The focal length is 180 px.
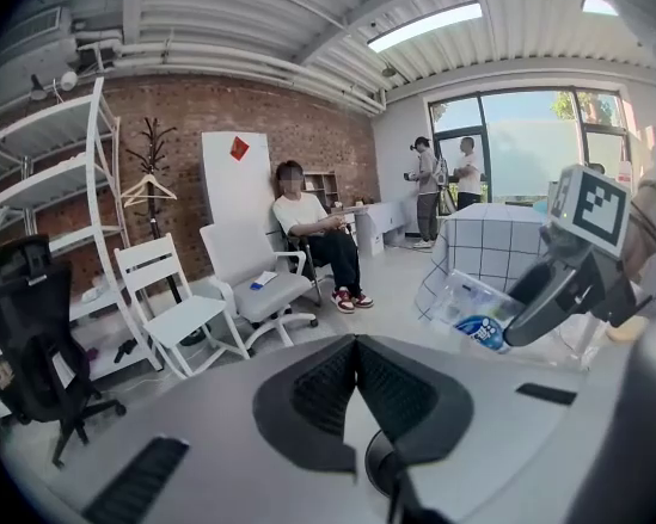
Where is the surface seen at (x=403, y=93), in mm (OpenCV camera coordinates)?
(1243, -2948, 2253)

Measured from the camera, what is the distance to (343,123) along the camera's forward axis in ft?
8.30

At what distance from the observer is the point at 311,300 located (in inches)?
66.59

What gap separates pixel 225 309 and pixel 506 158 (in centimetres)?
389.9

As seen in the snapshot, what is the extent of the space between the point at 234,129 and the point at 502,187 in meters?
3.83

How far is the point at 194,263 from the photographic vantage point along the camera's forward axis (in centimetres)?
162.1

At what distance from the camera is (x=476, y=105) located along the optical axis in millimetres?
1768

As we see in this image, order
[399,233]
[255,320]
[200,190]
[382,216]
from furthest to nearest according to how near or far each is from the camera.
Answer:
1. [399,233]
2. [382,216]
3. [200,190]
4. [255,320]

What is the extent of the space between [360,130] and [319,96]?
1.01 metres

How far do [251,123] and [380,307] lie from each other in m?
2.33

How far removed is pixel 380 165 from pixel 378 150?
0.30 metres

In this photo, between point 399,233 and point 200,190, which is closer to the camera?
point 200,190

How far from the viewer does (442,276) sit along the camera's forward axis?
437mm

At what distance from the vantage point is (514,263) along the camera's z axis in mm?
291

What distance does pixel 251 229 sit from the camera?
1292 millimetres

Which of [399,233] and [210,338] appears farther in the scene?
[399,233]

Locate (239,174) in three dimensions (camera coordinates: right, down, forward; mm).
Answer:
(-678, -642, 1229)

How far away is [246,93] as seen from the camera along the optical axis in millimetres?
1531

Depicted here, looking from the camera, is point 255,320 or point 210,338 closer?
point 255,320

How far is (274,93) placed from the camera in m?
1.73

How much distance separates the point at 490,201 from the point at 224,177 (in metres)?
3.60

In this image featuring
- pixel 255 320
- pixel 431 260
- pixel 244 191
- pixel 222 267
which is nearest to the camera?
pixel 431 260

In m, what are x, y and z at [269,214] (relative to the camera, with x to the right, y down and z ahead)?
(-0.489, -0.390, 1.455)
